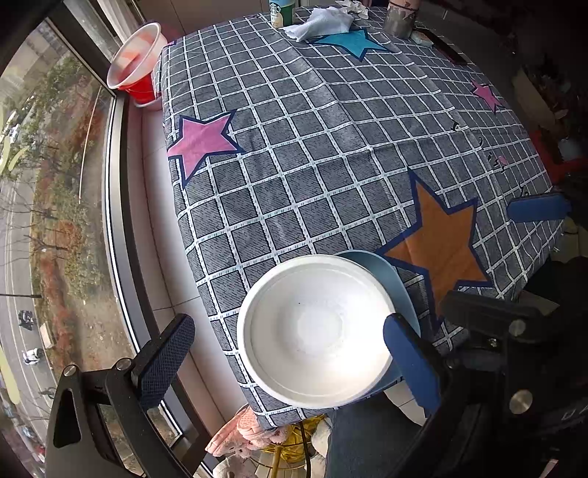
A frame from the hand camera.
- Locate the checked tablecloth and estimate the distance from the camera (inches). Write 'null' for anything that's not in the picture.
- <331, 147>, 10.0 inches
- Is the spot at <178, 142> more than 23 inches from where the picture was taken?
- No
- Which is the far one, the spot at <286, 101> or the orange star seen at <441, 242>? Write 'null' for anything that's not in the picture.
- Given the spot at <286, 101> and the orange star seen at <441, 242>, the farther one from the lens is the spot at <286, 101>.
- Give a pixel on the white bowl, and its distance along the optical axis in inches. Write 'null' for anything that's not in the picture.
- <316, 331>, 8.3 inches
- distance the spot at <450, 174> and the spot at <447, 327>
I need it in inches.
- Taking depth into account, the spot at <450, 174> and the spot at <447, 327> are 8.0 inches apart.
